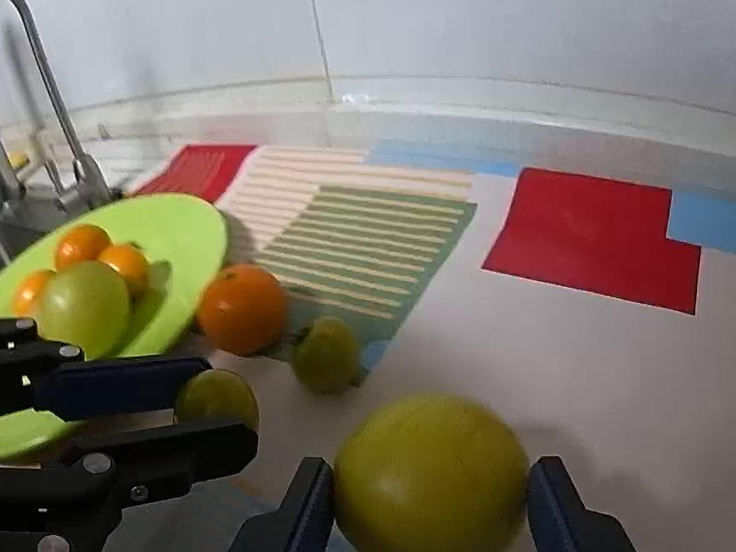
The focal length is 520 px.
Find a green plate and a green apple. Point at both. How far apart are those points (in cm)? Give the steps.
Green plate: pixel (179, 232), depth ≈ 29.2 cm
Green apple: pixel (326, 354), depth ≈ 19.6 cm
Offset in the image plane ≈ 13.4 cm
Depth offset = 29.2 - 19.6 = 9.6 cm
Total distance = sqrt(offset in the image plane^2 + depth offset^2) = sqrt(13.4^2 + 9.6^2) = 16.5 cm
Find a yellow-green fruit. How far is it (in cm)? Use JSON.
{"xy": [429, 477], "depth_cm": 10.8}
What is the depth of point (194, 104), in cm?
39.5
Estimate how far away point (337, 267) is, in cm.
26.8
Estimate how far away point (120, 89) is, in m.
0.424
